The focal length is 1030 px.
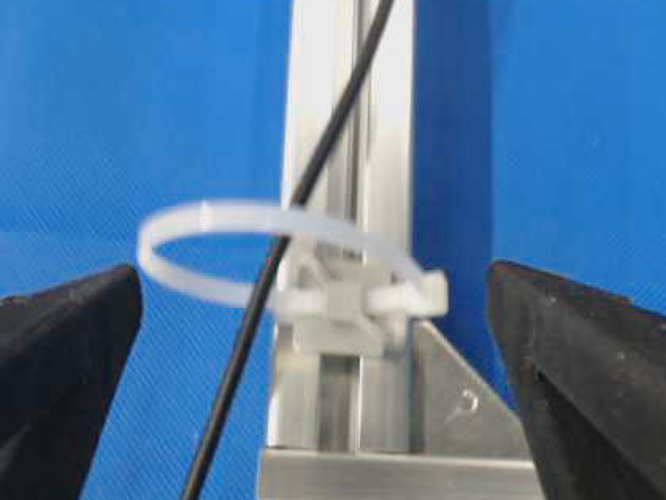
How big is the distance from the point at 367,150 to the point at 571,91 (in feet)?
0.224

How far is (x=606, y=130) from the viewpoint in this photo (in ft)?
0.896

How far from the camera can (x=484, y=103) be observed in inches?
10.83

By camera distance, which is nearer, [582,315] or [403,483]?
[582,315]

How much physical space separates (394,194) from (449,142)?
0.041m

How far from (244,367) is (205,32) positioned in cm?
9.5

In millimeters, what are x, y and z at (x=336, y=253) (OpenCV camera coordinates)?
(1, 1, 229)

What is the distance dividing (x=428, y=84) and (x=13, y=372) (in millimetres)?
190

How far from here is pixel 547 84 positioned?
278 mm

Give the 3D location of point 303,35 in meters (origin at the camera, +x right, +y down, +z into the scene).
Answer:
(-0.007, -0.052, 0.252)

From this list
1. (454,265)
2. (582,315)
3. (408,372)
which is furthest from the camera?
(454,265)

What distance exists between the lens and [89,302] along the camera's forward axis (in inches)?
5.23

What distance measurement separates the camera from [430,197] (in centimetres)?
26.5

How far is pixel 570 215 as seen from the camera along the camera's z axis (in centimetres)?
26.4

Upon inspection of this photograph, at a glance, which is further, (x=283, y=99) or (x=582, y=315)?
(x=283, y=99)

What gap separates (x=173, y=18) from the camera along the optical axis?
11.16 inches

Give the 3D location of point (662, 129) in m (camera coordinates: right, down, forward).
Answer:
(0.087, -0.032, 0.274)

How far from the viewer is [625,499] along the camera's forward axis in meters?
0.123

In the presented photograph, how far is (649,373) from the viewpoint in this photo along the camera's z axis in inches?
3.84

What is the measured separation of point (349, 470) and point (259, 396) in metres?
0.042

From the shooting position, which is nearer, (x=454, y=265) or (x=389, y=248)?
(x=389, y=248)

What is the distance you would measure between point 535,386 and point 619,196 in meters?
0.137

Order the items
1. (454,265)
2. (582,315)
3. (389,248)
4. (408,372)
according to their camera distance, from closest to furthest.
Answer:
(582,315)
(389,248)
(408,372)
(454,265)
